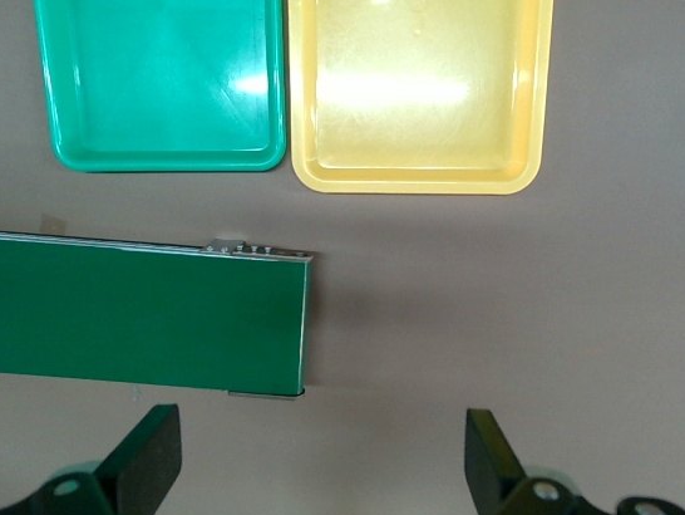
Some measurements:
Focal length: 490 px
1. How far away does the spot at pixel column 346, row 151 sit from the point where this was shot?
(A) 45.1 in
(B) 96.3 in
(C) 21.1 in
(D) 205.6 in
(C)
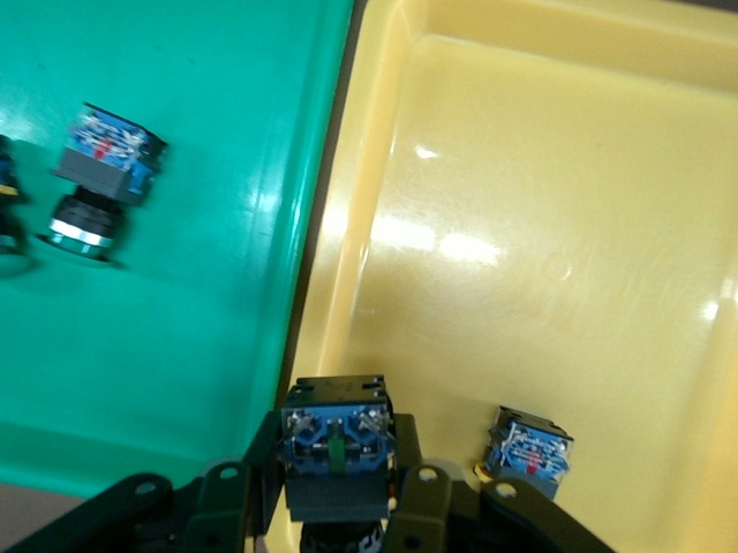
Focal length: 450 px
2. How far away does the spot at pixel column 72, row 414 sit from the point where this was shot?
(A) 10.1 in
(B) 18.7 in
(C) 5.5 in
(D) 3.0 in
(A)
